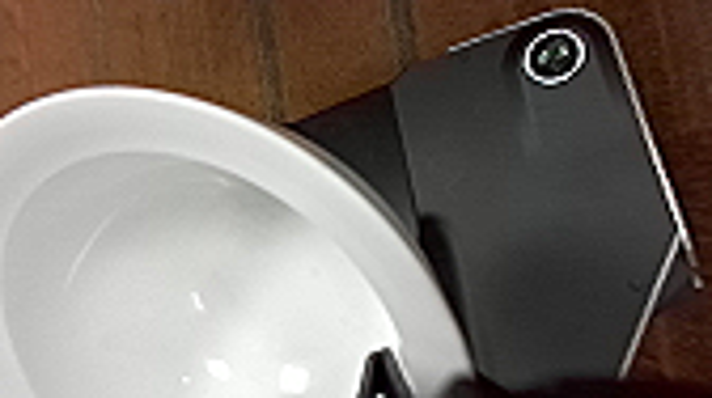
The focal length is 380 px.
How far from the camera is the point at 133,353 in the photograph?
0.503 feet

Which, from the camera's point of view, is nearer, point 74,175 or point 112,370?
point 74,175

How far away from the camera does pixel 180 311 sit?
0.155 meters

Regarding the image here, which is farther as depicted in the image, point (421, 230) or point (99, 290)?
point (421, 230)

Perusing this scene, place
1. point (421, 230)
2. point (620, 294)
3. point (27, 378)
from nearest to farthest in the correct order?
1. point (27, 378)
2. point (620, 294)
3. point (421, 230)

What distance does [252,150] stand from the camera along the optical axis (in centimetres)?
10.3

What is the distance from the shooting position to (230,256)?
0.497 feet

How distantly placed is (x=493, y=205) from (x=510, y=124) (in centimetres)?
8.5

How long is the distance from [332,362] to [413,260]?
65mm

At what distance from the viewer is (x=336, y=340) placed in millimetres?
143

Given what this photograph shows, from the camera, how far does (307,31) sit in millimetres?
819

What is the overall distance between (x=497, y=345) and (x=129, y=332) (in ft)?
1.104

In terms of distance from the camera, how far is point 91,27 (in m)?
1.160

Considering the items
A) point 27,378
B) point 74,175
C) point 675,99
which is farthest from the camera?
point 675,99

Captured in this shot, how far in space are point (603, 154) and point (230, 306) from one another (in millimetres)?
358

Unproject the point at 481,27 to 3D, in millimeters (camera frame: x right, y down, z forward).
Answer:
(221, -302, 672)

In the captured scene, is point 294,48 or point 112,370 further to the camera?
point 294,48

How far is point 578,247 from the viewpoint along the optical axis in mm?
361

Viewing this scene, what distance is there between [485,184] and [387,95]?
0.612ft

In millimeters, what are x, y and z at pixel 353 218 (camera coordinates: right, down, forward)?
(0, 5, 104)

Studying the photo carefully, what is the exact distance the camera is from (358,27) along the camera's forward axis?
0.770m

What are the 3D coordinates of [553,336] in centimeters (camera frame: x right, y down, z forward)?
(18.7, 13.1, 36.2)

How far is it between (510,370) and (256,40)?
825 millimetres
